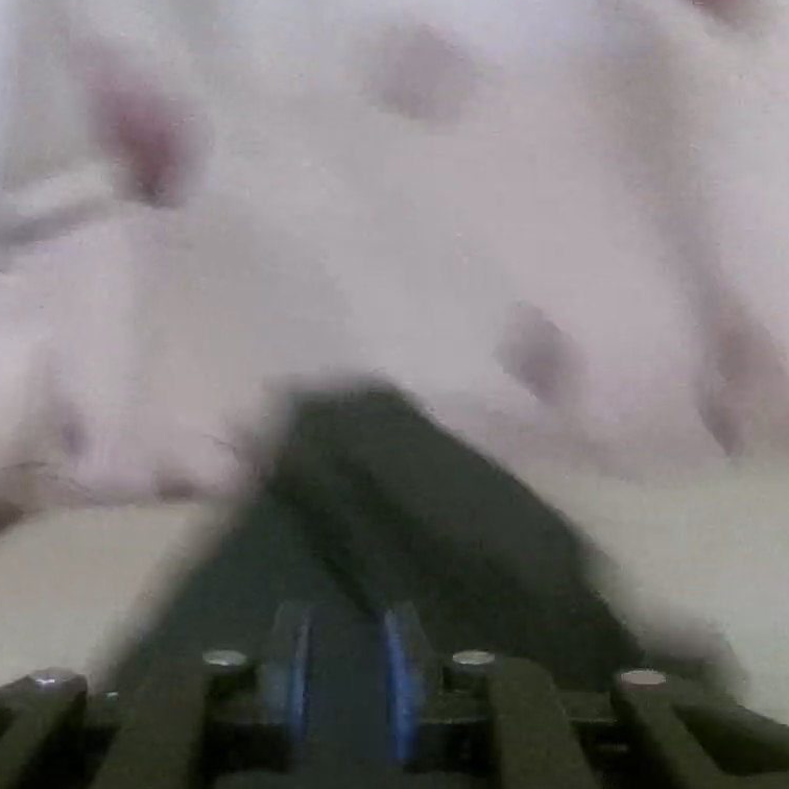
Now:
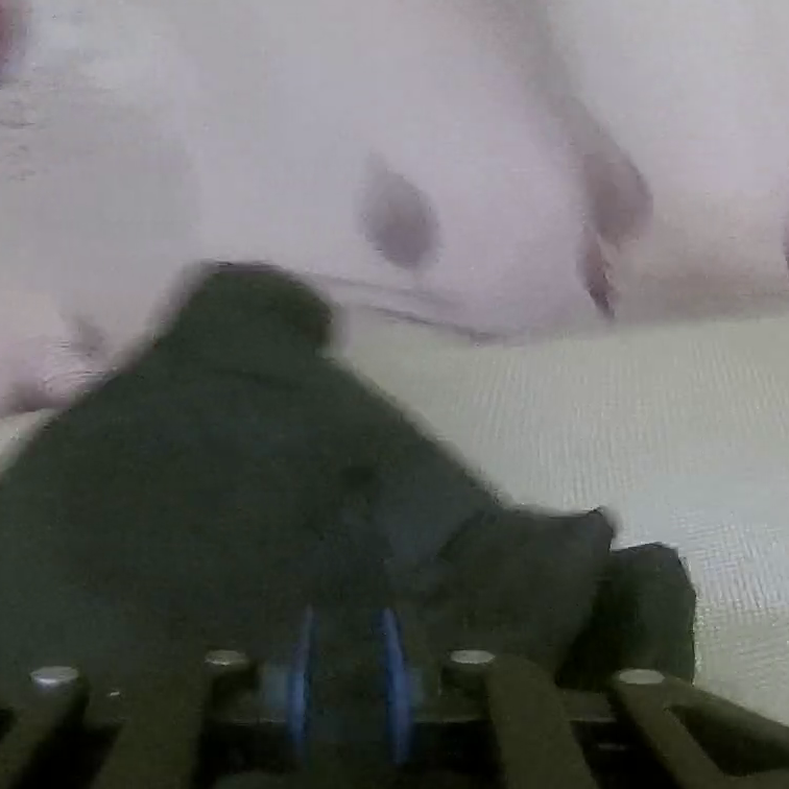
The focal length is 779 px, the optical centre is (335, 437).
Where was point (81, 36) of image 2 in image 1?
[246, 163]
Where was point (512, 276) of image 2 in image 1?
[640, 410]
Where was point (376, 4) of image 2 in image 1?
[526, 153]
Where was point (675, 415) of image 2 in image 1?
[780, 555]
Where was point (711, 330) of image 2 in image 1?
out of view
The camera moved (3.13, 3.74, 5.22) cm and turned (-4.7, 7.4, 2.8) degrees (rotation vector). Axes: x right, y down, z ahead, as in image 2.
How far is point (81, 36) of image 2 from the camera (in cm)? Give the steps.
In image 1: (246, 163)
Lens distortion: too large to triangulate
Depth: about 48.4 cm
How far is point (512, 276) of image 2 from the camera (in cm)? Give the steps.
In image 1: (640, 410)
Lens distortion: too large to triangulate
Depth: about 54.0 cm
